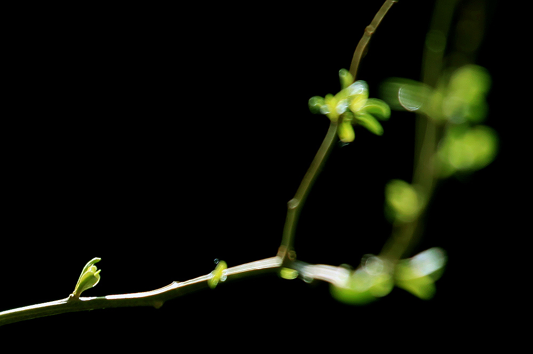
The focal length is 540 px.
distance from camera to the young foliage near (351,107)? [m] Roughly 0.119 m.
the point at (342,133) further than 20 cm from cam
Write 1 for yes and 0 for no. 0
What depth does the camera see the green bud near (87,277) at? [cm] Roughly 11.5 cm.
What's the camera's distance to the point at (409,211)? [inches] Roughly 5.4 in.
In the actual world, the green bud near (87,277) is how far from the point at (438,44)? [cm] Roughly 11.0 cm.
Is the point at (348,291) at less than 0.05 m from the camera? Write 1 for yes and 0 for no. 0
